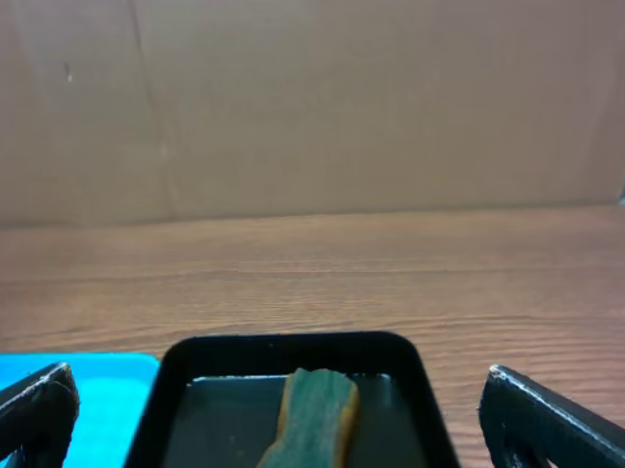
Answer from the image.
The point at 169,272 is how far from the camera?
Answer:
49.6 centimetres.
Tell me how far into the scene the point at 225,56 sits, measured from the camera.
Answer:
53.1 centimetres.
What's farther from the viewpoint: the point at 113,87 or the point at 59,298?
Answer:
The point at 113,87.
How far is the point at 169,272 located from the point at 113,87?
Answer:
26.0 centimetres.
Give me the range from the camera to the point at 608,239.
Answer:
55.4 centimetres.
What is the depth value of the point at 529,287?
Answer:
45.6 centimetres.
How far off is the point at 245,332 from whoever took this picture?
Answer:
39.7 centimetres.
